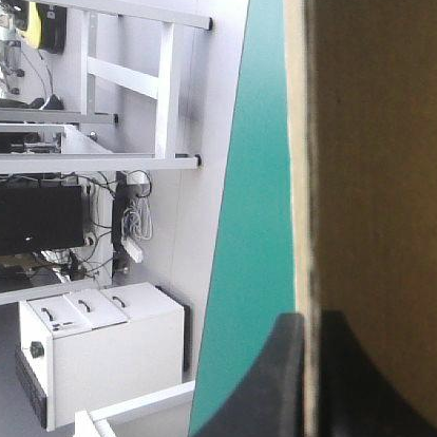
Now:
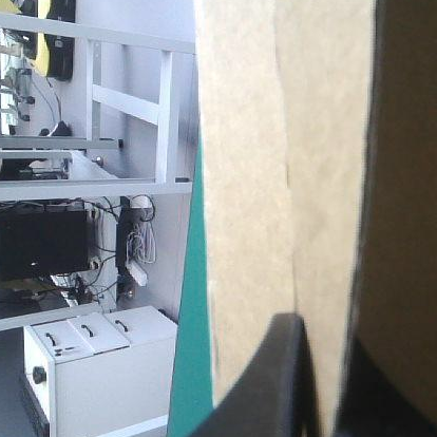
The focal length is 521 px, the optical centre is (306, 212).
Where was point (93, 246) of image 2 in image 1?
[88, 222]
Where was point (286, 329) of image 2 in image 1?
on the gripper
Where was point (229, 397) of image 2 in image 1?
on the gripper
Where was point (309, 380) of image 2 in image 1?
on the gripper
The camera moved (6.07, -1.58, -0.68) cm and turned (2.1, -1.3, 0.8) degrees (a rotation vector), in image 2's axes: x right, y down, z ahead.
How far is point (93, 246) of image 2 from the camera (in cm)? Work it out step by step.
Match in image 1: (88, 222)
Lens distortion: small
Corrected for the turn = (88, 222) rotated by (-2.1, 1.3, -0.8) degrees = (102, 244)
Shift in x = 102 − 93 = 9 px, too small to triangulate
Depth ≈ 342.4 cm
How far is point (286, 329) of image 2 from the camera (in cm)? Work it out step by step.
Match in image 1: it moves with the camera, so can't triangulate
Depth ≈ 10.5 cm
